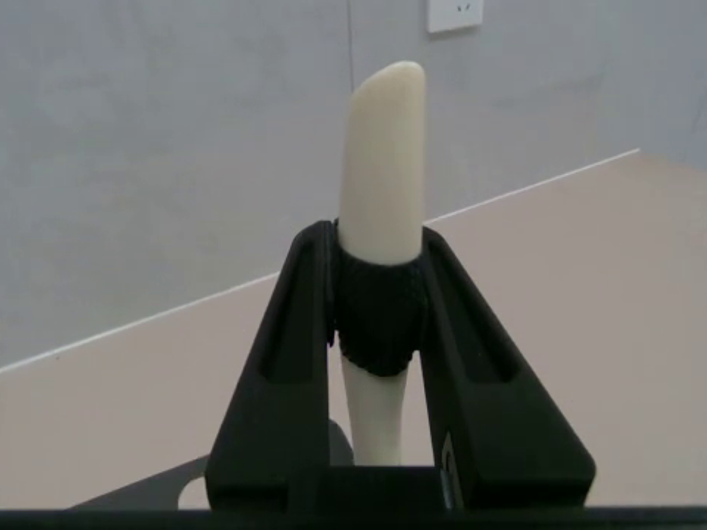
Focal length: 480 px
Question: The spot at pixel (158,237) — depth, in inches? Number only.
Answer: 18

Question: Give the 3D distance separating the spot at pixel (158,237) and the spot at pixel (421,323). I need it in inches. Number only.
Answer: 17

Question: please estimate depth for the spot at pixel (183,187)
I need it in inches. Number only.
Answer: 18

